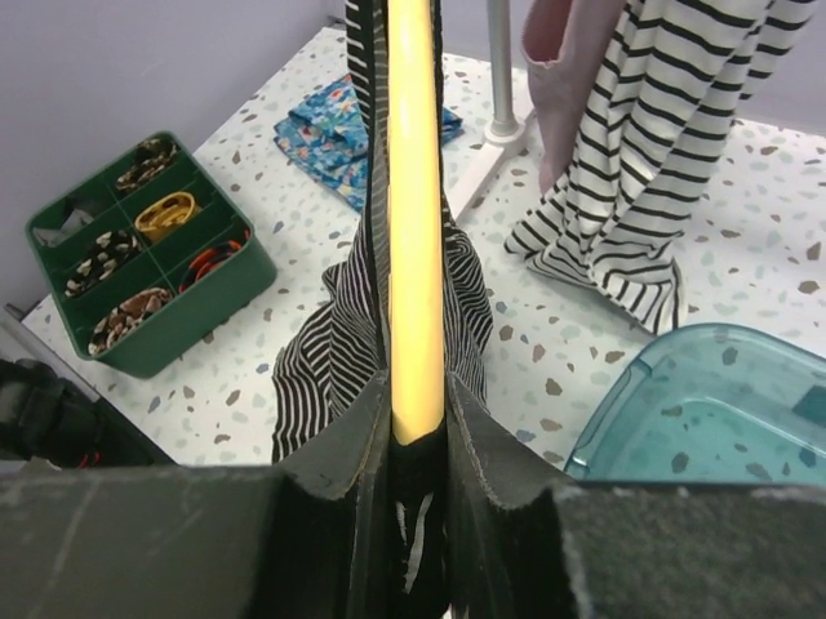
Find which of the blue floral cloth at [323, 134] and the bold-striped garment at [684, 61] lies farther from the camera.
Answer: blue floral cloth
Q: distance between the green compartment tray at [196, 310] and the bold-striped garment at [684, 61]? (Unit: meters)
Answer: 0.532
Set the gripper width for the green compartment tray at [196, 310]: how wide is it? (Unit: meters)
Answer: 0.236
